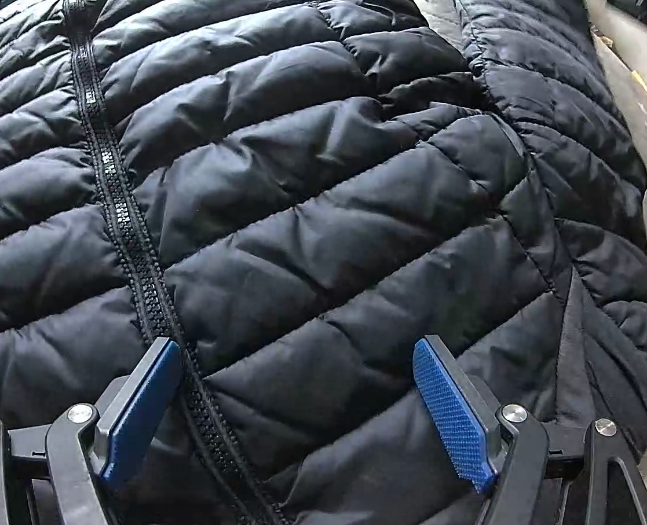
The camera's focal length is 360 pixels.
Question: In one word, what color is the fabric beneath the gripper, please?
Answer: Black

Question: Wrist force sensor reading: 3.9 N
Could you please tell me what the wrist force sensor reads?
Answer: 3.9 N

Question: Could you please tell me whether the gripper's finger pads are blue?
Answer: Yes, they are blue.

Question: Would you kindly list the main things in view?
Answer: A black quilted puffer jacket with a zipper and two gripper fingers are in view.

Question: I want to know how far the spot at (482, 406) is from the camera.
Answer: Around 3.1 inches.

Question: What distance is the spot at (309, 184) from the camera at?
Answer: Around 5.6 inches.

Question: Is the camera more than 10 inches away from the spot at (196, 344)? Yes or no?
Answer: No.

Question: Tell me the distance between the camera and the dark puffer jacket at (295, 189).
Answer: Around 5.5 inches.

